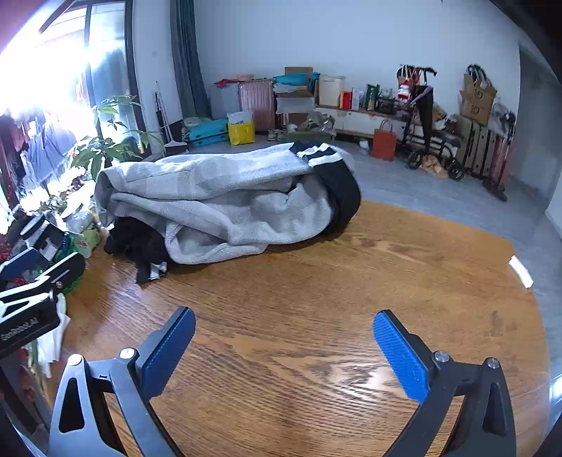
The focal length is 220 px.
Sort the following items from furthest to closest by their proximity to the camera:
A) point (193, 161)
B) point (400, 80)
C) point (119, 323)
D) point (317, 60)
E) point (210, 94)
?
point (210, 94)
point (317, 60)
point (400, 80)
point (193, 161)
point (119, 323)

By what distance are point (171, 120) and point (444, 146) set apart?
3461 millimetres

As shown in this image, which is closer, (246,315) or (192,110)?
(246,315)

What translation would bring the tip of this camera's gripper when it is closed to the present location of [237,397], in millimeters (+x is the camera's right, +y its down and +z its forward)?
(-52, 139, 68)

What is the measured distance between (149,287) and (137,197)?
0.159 m

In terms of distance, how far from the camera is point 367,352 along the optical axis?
0.231m

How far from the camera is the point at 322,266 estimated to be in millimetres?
342

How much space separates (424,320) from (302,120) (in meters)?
2.324

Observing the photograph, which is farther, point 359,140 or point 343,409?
point 359,140

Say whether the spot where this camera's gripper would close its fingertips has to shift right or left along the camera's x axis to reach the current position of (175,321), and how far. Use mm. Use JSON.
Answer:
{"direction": "left", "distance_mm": 53}

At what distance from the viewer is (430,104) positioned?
125.8cm

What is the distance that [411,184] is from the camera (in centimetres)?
153.3

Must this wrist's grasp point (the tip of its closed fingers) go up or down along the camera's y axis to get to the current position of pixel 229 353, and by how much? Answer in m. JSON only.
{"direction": "down", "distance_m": 0.100}

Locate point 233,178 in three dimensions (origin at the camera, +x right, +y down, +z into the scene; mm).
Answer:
(-81, -110, 346)

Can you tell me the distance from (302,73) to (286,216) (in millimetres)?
2569

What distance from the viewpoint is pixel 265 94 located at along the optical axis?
2.182 metres

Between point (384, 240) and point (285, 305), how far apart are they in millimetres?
232

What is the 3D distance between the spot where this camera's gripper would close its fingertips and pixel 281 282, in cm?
19.3

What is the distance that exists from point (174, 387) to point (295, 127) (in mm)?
2348

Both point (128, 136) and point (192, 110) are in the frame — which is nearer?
point (128, 136)

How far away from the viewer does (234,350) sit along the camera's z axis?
0.242 meters

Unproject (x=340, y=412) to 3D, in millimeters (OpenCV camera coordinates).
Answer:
(65, 187, 178)

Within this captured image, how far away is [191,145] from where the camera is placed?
2.474 meters

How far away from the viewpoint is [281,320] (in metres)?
0.274

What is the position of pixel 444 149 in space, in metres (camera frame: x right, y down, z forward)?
(1.691, -0.978, 1.601)

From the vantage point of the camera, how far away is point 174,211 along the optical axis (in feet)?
1.041

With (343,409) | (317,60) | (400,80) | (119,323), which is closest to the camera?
(343,409)
